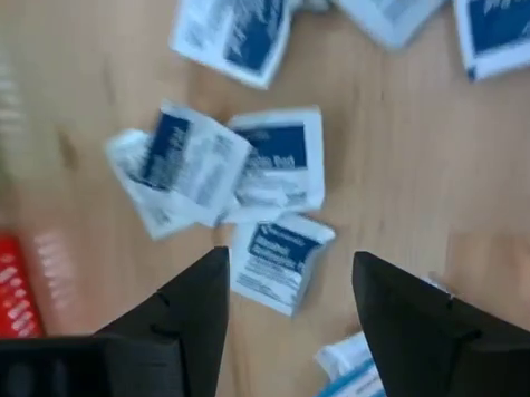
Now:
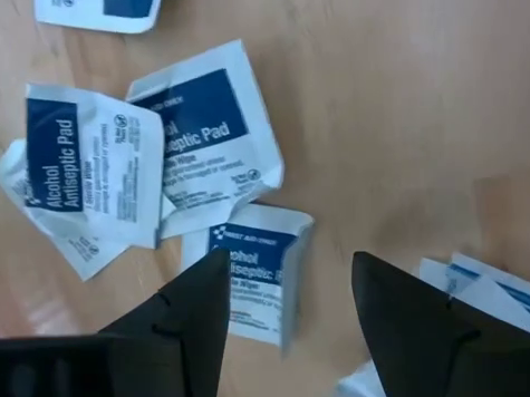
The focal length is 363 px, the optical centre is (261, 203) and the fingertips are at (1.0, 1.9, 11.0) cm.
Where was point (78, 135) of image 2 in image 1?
[185, 142]
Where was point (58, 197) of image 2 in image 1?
[156, 179]
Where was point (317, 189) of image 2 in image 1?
[343, 215]
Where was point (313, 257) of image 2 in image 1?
[327, 260]
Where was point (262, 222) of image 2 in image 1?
[298, 229]
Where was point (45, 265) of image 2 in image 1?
[124, 222]
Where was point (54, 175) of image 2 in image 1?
[159, 164]
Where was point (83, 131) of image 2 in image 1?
[190, 140]
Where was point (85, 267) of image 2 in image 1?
[156, 229]
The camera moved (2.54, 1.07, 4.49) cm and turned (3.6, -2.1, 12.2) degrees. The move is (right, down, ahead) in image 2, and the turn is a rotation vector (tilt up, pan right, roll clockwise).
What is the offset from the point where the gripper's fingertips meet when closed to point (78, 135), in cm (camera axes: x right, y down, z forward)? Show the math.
Same point in image 1: (185, 142)
Lens distortion: small
Without the rotation = (185, 142) rotated by (-3.6, 2.1, -12.2) degrees = (191, 181)
Disparity in x = 191 − 78 = 113 px
Pixels from centre = 191 − 261 = -70 px
Depth = (focal length × move right − pixels from centre × move ahead) ÷ disparity = (363 × 2.54 − (-70) × 4.49) ÷ 113 = (922.02 − (-314.3)) ÷ 113 = 1236.32 ÷ 113 = 10.9 cm
Right of the camera = (x − centre x) × depth ÷ focal length = (78 − 261) × 10.9 ÷ 363 = -5.5 cm
Down from the camera = (y − centre y) × depth ÷ focal length = (135 − 203) × 10.9 ÷ 363 = -2.0 cm
From the fingertips = (right, down, depth) − fingertips = (-5.5, -2.0, 10.9) − (1.0, 1.9, 11.0) = (-6.5, -3.9, -0.1) cm
Between the fingers? no
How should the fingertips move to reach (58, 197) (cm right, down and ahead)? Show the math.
Same point in image 1: (156, 179)
Lens distortion: small
Without the rotation = (156, 179) rotated by (-3.6, 2.1, -12.2) degrees = (170, 223)
Disparity in x = 170 − 58 = 112 px
Pixels from centre = 170 − 261 = -91 px
Depth = (focal length × move right − pixels from centre × move ahead) ÷ disparity = (363 × 2.54 − (-91) × 4.49) ÷ 112 = (922.02 − (-408.59)) ÷ 112 = 1330.61 ÷ 112 = 11.9 cm
Right of the camera = (x − centre x) × depth ÷ focal length = (58 − 261) × 11.9 ÷ 363 = -6.7 cm
Down from the camera = (y − centre y) × depth ÷ focal length = (197 − 203) × 11.9 ÷ 363 = -0.2 cm
From the fingertips = (right, down, depth) − fingertips = (-6.7, -0.2, 11.9) − (1.0, 1.9, 11.0) = (-7.7, -2.1, 0.9) cm
Between the fingers? no
